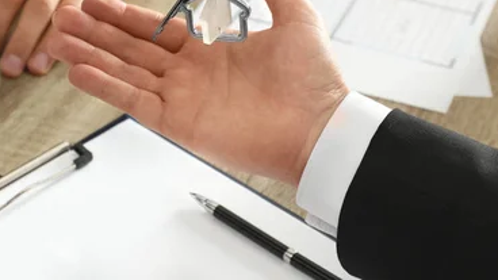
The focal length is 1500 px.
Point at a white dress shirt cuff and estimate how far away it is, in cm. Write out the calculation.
Pixel: (337, 160)
Opposite edges: (310, 223), (364, 96)
Apparent size = sqrt((364 - 310)**2 + (223 - 96)**2) = 138 px
True size ~ 8.0 cm
Depth = focal length * true size / apparent size = 1500 * 8.0 / 138 = 87.0 cm
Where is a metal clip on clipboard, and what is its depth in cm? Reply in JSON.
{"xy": [6, 181], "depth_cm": 88.5}
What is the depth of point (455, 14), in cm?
106.4
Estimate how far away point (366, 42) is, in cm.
103.1
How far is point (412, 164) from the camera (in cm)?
84.1
